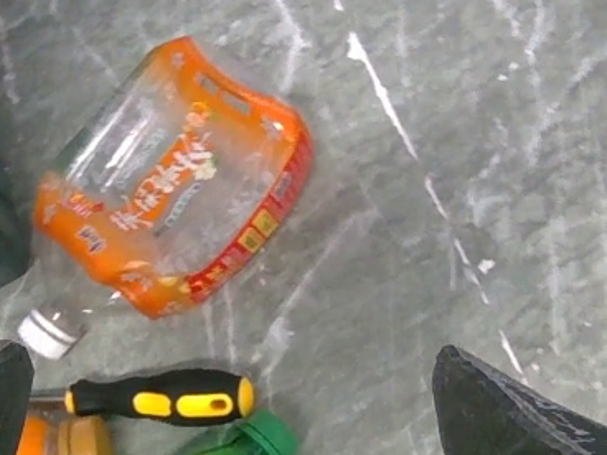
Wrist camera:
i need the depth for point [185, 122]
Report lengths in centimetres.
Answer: 40
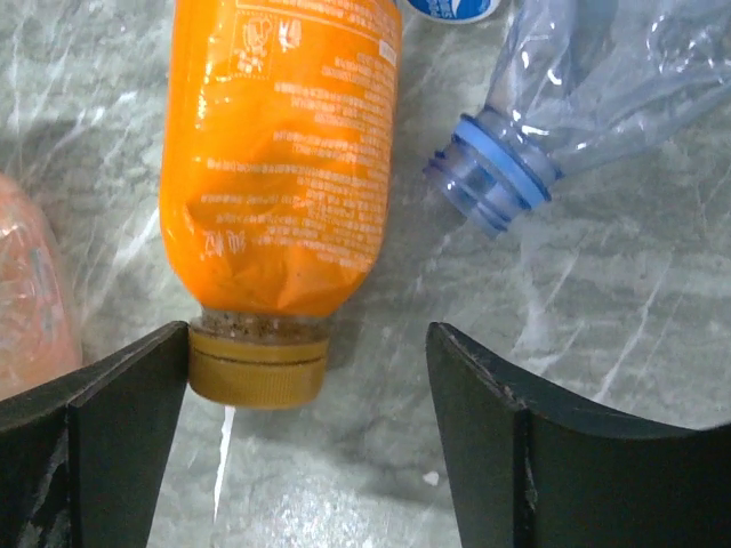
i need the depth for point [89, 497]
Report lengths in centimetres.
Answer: 8
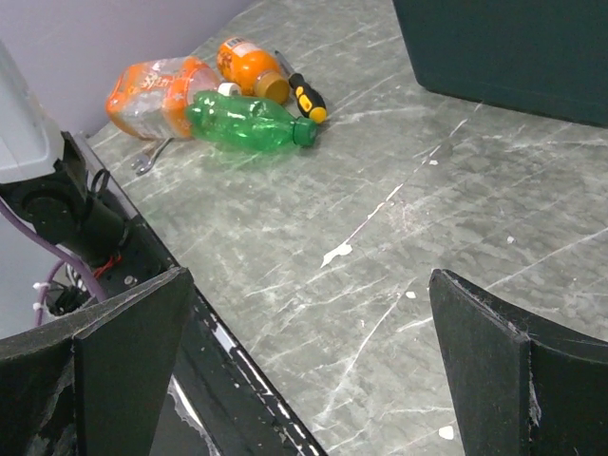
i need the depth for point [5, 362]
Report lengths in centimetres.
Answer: 7
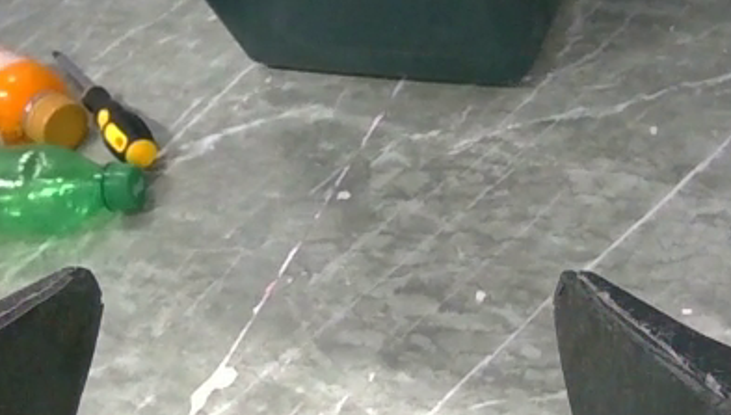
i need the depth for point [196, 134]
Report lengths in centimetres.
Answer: 56
